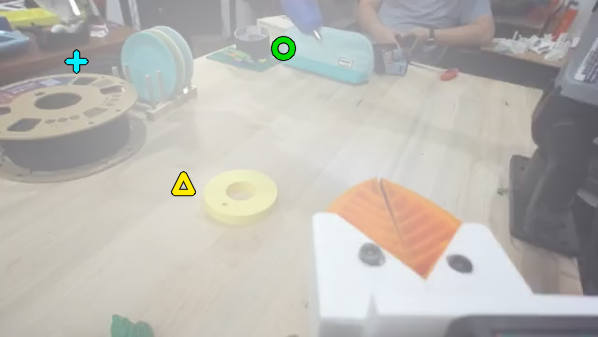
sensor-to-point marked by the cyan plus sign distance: 112.4 centimeters
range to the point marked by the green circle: 81.9 centimeters
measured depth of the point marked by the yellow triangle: 44.3 centimeters
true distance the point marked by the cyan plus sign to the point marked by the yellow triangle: 97.1 centimeters
